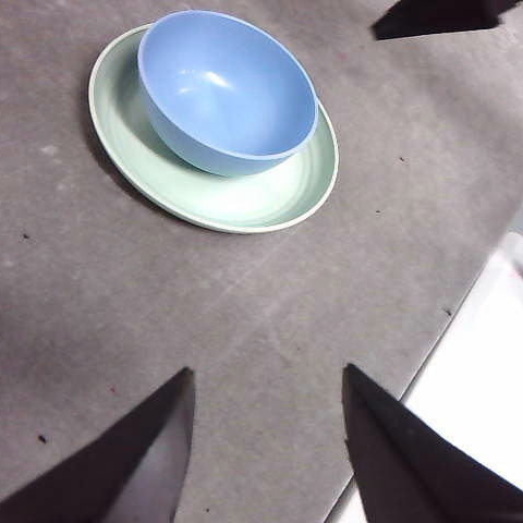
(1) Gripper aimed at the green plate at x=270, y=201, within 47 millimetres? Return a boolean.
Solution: true
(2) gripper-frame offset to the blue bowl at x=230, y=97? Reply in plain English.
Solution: In gripper coordinates, the offset from the fingertips to the blue bowl is 36 millimetres to the left, 55 millimetres up and 344 millimetres forward.
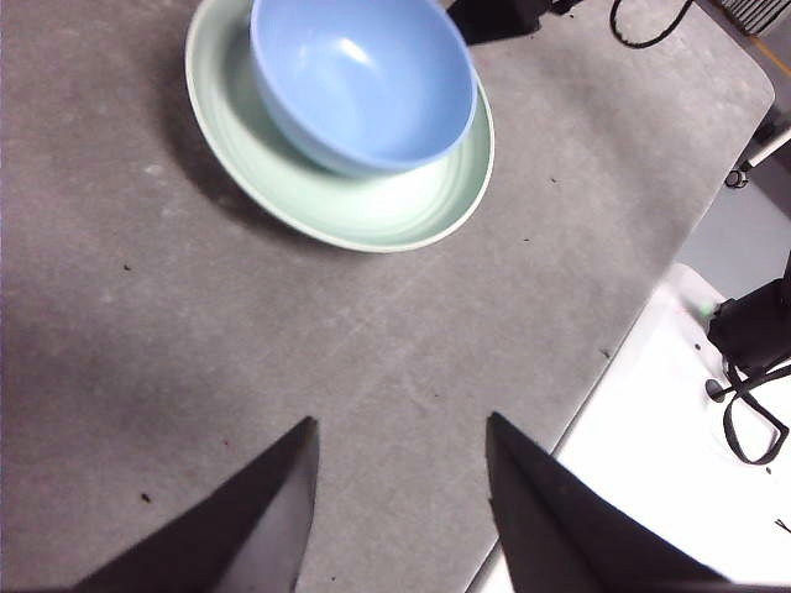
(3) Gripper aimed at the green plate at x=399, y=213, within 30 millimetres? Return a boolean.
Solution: true
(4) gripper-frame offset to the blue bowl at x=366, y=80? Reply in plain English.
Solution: In gripper coordinates, the offset from the fingertips to the blue bowl is 29 millimetres to the left, 75 millimetres up and 340 millimetres forward.
